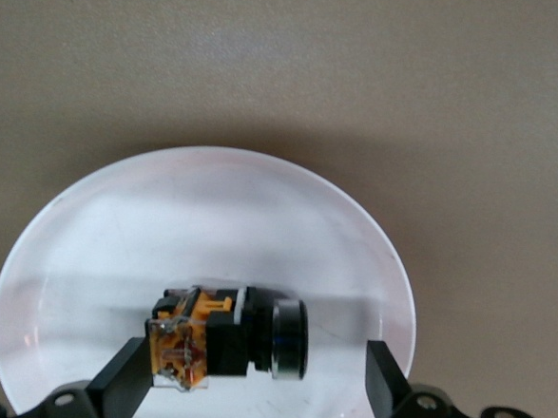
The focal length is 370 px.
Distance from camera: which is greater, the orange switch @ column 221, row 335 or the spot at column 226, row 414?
spot at column 226, row 414
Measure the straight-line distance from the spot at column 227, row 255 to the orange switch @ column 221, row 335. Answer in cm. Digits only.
3.6
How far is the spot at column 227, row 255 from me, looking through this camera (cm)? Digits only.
16.9
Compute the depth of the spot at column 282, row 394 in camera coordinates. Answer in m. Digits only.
0.191
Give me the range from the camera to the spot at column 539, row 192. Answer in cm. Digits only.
17.0
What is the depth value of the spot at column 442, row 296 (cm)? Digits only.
18.2
